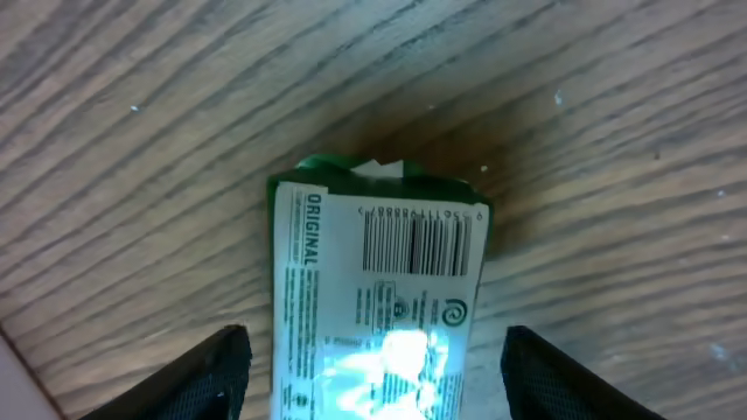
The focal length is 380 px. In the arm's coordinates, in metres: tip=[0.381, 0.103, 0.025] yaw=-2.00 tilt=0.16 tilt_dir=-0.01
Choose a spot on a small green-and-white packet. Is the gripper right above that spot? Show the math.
Small green-and-white packet: at (374, 296)
Spot straight below the gripper: (369, 347)
Error right in the picture ≈ 0.001 m
Error up in the picture ≈ 0.016 m
Picture right, in the arm's axes = (cos(yaw), sin(yaw)) = (cos(-2.00), sin(-2.00)) = (-0.416, -0.909)
Picture up, in the arm's axes = (-sin(yaw), cos(yaw)) = (0.909, -0.416)
Move = error right × picture right + error up × picture up = 0.001 × (-0.416, -0.909) + 0.016 × (0.909, -0.416) = (0.014, -0.008) m
New position = tip + move = (0.381, 0.103) + (0.014, -0.008) = (0.395, 0.095) m
Distance to move = √(0.014² + (-0.008)²) = 0.016 m
Lined up (within 0.02 m)? 0.016 < 0.02, so yes
